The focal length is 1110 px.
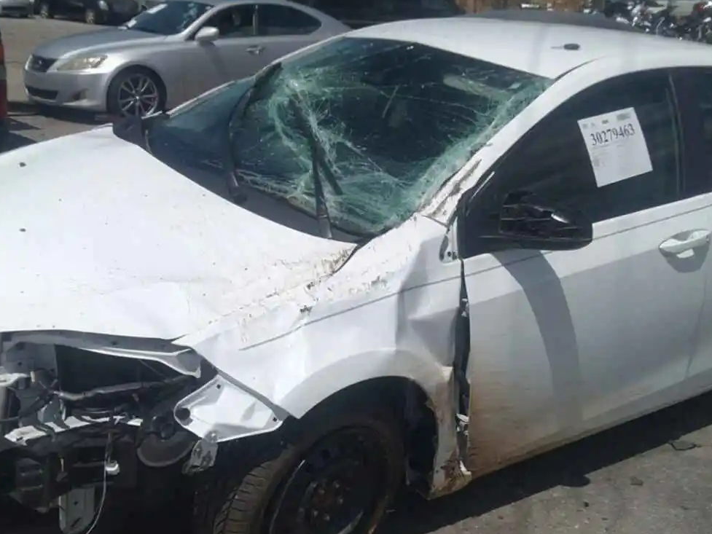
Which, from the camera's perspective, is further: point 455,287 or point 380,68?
point 380,68

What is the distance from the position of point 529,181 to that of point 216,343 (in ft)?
4.47

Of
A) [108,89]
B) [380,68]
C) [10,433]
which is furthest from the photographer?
[108,89]

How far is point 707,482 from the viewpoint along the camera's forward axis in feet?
15.1

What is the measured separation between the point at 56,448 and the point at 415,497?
1652mm

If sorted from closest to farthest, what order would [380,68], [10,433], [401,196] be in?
[10,433], [401,196], [380,68]

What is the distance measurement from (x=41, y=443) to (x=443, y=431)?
133 centimetres

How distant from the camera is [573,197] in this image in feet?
13.2

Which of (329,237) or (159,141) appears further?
(159,141)

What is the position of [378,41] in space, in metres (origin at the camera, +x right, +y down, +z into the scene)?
(0.10, -0.95, 4.75)

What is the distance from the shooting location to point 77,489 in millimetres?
3139

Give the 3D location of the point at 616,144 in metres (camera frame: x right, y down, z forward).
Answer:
(0.97, -0.46, 4.18)

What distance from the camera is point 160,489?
10.7ft

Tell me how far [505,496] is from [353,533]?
89 centimetres

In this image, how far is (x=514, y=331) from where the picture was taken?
379cm

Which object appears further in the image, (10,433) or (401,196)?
(401,196)

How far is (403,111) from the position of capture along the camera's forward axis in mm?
4216

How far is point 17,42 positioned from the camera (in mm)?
23071

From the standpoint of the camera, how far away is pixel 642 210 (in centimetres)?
421

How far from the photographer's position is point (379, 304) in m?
3.43

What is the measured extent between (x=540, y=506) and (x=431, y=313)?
3.86 ft

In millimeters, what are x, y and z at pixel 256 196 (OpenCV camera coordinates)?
(-348, -247, 3920)

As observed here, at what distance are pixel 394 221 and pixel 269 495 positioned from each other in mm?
976
